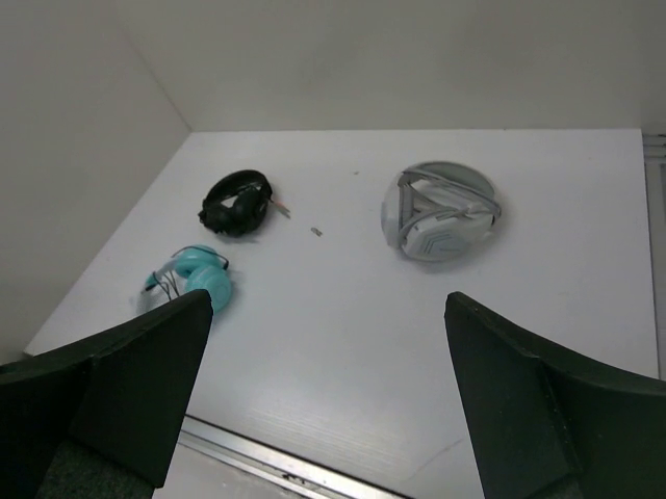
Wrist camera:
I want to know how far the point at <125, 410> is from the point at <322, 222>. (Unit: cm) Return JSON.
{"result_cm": 73.5}
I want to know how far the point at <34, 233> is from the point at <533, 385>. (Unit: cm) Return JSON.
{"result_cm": 102.1}
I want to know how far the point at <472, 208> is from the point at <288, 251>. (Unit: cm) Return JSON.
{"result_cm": 35.6}
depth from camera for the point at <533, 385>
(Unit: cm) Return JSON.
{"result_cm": 8.1}
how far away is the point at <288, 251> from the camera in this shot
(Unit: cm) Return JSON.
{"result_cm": 80.1}
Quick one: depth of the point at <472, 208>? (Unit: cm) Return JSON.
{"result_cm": 63.6}
